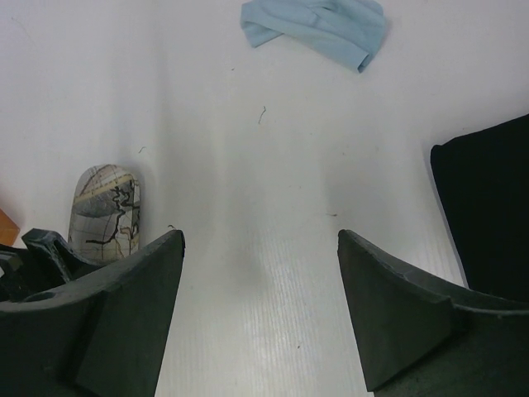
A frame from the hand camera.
Operator: how far till the fingertips are even with the light-blue cloth seen at column 344, row 29
Tell me briefly.
Robot: 19.7 cm ahead.
